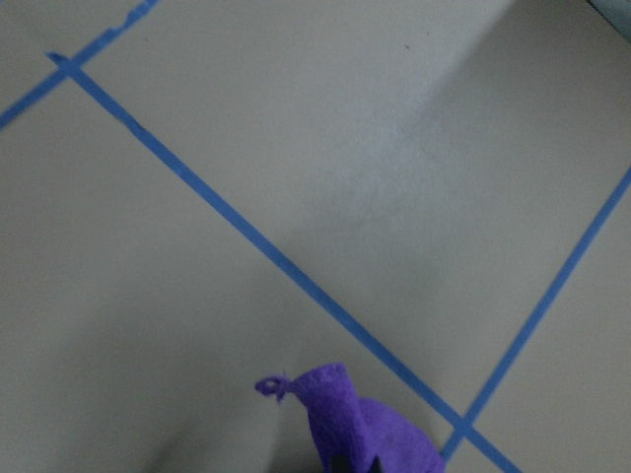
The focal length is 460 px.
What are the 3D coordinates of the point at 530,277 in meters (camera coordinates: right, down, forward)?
(0.181, 0.036, 0.385)

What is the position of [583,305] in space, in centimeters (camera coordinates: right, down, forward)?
(22.8, 6.1, 39.0)

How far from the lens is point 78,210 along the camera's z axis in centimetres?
32.4

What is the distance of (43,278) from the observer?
0.31 m

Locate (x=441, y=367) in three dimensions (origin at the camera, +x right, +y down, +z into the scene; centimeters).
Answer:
(9.7, 10.3, 35.5)

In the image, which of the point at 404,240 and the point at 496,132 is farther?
the point at 496,132

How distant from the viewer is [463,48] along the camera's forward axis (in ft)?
1.36

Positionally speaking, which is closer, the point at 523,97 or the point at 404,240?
the point at 404,240

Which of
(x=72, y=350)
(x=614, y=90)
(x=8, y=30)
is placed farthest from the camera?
(x=614, y=90)

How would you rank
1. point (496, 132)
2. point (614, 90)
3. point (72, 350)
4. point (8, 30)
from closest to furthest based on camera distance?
1. point (72, 350)
2. point (8, 30)
3. point (496, 132)
4. point (614, 90)

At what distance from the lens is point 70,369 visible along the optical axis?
0.998 ft

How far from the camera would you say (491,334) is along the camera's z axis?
369 millimetres

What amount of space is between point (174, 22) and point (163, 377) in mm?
274

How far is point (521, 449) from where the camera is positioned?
1.167 ft

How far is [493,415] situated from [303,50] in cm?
33.3

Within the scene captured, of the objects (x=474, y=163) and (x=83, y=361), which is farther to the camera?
(x=474, y=163)

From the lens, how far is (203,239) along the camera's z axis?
13.28 inches

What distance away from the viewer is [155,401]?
311 millimetres

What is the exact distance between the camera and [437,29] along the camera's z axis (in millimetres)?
413

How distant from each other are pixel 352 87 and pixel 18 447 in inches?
13.99

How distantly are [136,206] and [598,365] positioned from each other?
1.293 feet

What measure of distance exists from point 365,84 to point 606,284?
27.3 cm

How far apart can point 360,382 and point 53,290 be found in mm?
226
